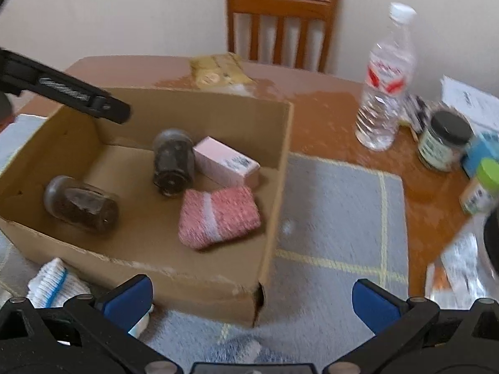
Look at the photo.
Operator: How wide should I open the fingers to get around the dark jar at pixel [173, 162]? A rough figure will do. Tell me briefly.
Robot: Looks like 5 cm.
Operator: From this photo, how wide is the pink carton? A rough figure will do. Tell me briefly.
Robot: Maybe 4 cm.
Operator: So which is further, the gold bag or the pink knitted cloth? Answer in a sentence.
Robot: I'd go with the gold bag.
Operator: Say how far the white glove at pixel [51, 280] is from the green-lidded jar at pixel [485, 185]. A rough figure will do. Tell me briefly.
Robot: Around 48 cm.
